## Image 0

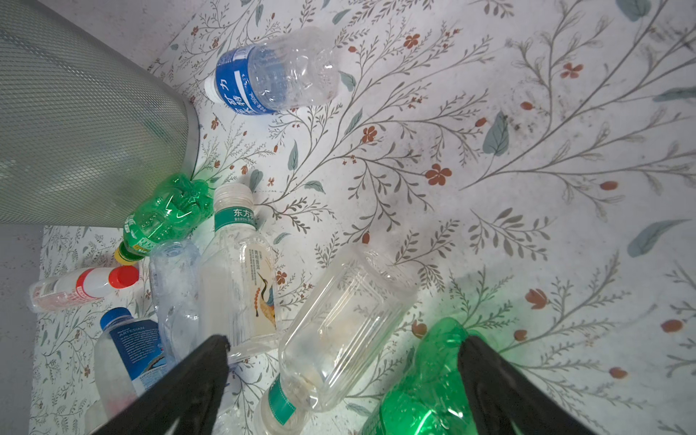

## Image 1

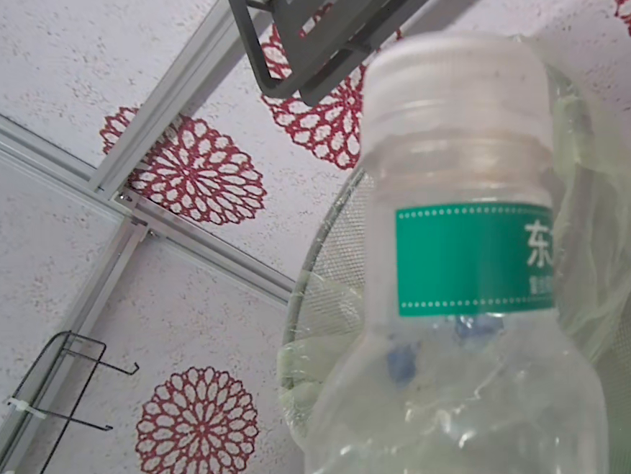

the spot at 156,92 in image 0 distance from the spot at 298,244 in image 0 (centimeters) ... 27
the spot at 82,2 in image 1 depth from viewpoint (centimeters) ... 58
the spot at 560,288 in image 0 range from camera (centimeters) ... 16
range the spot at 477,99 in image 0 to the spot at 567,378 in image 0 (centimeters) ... 19
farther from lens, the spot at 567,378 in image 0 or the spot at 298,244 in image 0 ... spot at 298,244 in image 0
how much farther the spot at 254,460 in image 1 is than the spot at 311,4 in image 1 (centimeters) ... 35
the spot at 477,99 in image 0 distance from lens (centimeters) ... 20
